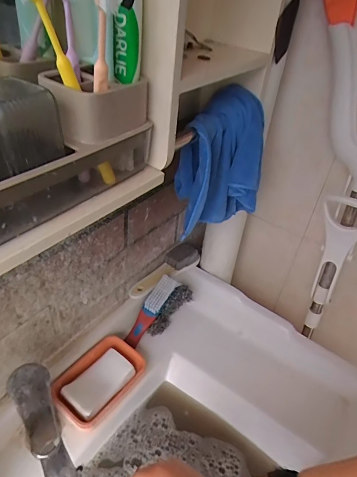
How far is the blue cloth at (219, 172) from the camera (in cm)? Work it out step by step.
Opposite edges: (227, 85), (214, 223)
True size ≈ 20.0 cm
Apparent size = √((227 − 214)² + (223 − 85)²) = 139 px
Focal length ≈ 360 px
Distance = focal length × true size ÷ apparent size = 360 × 20.0 ÷ 139 = 51.8 cm
